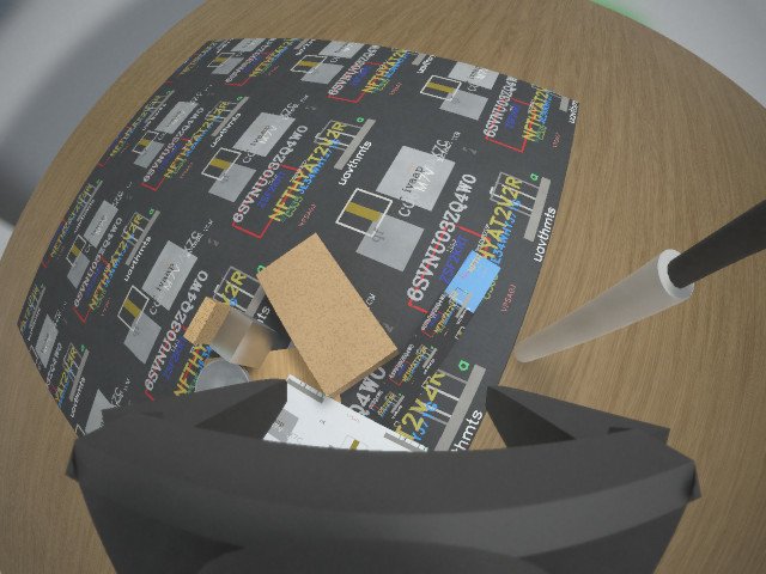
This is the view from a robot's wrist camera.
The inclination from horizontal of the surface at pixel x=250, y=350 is 90°.
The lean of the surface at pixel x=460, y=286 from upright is 90°.
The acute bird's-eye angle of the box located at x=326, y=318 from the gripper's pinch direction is 53°.
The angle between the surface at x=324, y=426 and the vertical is 90°.
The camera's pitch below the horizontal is 71°.
